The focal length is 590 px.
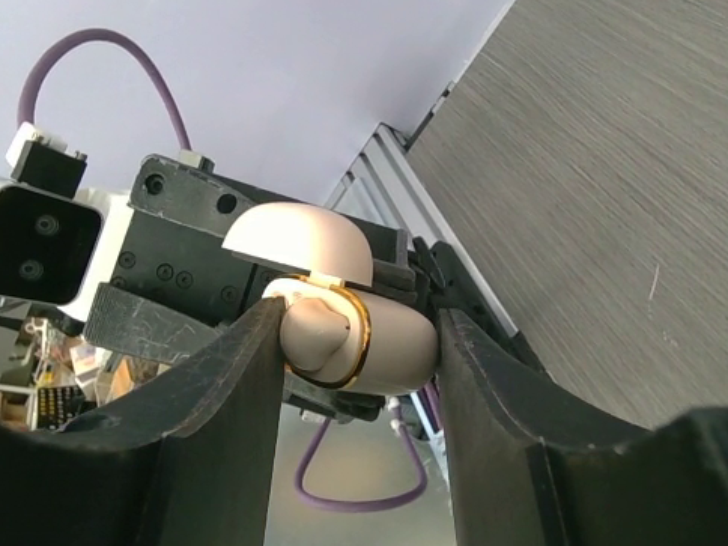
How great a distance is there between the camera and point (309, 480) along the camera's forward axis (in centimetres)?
63.8

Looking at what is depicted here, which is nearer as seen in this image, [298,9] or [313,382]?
[313,382]

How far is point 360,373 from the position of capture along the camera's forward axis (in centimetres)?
13.2

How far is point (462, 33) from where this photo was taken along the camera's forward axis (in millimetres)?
651

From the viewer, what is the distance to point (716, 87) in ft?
1.233

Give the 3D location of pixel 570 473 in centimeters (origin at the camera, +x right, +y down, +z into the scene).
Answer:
(1.9, 1.8, 5.4)

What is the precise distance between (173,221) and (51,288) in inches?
2.33

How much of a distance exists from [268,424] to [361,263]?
44 mm

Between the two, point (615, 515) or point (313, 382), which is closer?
point (615, 515)

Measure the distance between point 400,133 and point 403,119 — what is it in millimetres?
17

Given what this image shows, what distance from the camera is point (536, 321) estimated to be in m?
0.450

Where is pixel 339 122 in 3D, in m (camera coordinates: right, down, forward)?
(-0.029, -0.176, 0.684)

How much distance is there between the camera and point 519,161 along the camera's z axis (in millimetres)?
503

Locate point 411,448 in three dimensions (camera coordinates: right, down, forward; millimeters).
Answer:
(40, 150, 507)

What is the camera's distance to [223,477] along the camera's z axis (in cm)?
8.9

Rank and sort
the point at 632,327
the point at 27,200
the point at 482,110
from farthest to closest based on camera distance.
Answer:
1. the point at 482,110
2. the point at 632,327
3. the point at 27,200

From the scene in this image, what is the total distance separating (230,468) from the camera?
3.68 inches

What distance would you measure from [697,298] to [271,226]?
1.024 feet

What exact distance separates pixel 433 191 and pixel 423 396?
0.201 m

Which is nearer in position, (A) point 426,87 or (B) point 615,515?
(B) point 615,515

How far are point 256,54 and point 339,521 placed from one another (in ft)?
1.564

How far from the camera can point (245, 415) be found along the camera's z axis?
0.104 metres

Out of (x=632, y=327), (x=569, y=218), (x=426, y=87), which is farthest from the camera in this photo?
(x=426, y=87)
